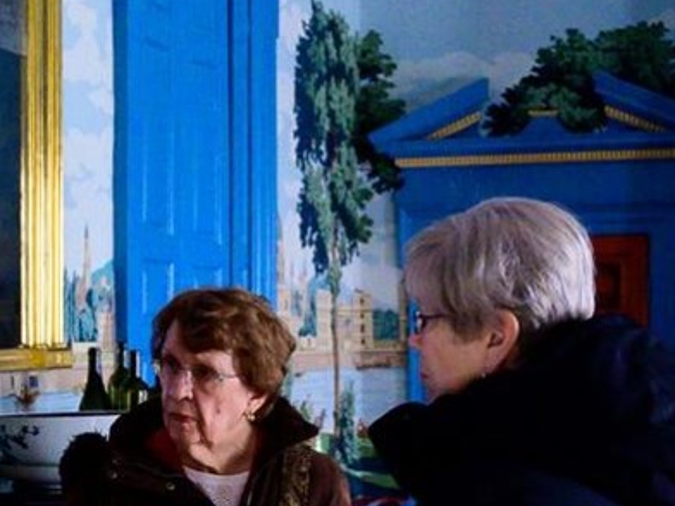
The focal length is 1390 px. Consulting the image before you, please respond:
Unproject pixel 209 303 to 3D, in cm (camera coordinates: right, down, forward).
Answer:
(-20, 8, 226)

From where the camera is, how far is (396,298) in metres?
6.78

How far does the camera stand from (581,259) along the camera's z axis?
1626 mm

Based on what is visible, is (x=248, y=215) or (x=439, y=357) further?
(x=248, y=215)

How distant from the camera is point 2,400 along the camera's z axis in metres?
3.81

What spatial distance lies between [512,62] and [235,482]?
463 centimetres

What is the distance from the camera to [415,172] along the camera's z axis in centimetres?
668

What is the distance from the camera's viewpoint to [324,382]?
6250mm

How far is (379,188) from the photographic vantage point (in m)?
6.77

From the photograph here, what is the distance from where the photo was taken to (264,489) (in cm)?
225

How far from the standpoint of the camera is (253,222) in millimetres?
5454

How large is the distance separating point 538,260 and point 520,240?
3cm

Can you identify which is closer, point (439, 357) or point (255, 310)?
point (439, 357)

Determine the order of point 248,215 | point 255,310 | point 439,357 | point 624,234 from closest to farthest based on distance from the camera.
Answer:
1. point 439,357
2. point 255,310
3. point 248,215
4. point 624,234

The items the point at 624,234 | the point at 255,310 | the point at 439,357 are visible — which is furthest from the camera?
the point at 624,234

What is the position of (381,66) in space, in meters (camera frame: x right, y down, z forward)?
(0.22, -0.90, 6.78)

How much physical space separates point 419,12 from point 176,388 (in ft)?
15.7

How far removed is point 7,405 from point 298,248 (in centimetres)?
231

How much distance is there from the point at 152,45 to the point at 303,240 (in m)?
1.55

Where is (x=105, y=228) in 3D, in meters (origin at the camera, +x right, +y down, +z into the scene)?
(-0.71, -0.07, 4.45)

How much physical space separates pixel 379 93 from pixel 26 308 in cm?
316

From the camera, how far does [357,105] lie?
22.0ft
